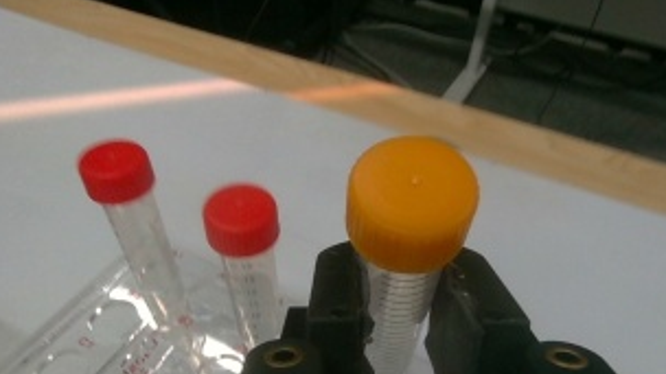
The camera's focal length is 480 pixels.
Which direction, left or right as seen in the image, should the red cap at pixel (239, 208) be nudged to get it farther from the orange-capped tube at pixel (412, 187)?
left
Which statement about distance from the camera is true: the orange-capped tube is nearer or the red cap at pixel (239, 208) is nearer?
the orange-capped tube is nearer
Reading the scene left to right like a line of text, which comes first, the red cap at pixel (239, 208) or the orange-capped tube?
the red cap
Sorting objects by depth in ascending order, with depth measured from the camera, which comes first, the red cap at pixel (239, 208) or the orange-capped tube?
the orange-capped tube
